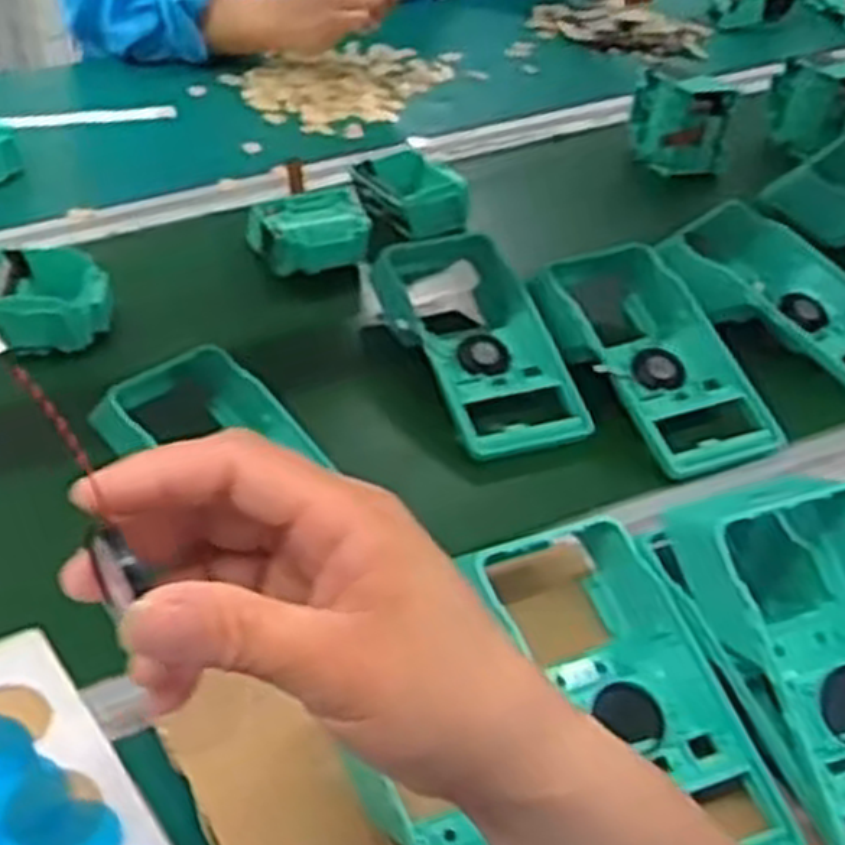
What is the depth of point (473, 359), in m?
0.715
